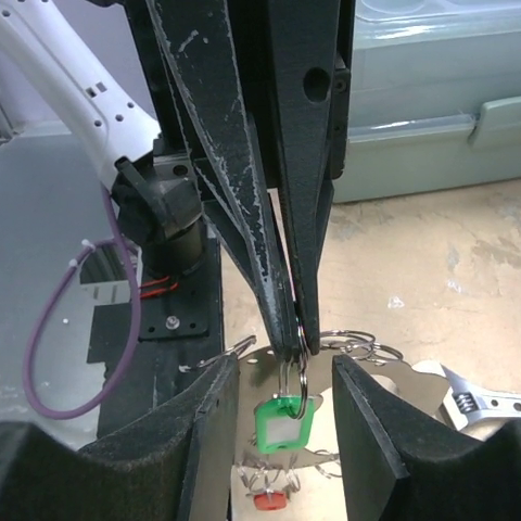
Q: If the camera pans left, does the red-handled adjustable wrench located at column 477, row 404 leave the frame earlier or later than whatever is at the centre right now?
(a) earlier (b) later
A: a
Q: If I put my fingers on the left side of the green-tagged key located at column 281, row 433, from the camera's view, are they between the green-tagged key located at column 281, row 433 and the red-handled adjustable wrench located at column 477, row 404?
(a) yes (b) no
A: b
